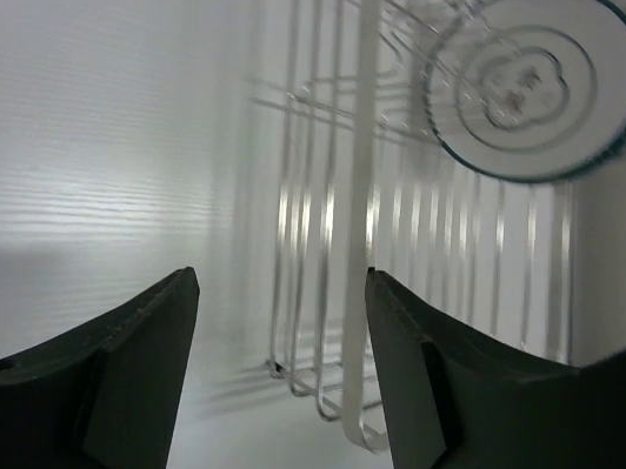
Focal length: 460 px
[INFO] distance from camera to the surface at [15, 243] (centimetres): 22.3
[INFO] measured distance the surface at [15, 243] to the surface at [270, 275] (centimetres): 16.7
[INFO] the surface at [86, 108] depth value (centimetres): 24.2
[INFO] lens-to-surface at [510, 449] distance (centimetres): 5.6
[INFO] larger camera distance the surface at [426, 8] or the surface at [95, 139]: surface at [426, 8]
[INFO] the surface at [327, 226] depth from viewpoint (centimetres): 38.2
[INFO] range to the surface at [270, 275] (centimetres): 34.1
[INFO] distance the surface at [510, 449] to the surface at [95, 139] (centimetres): 25.0
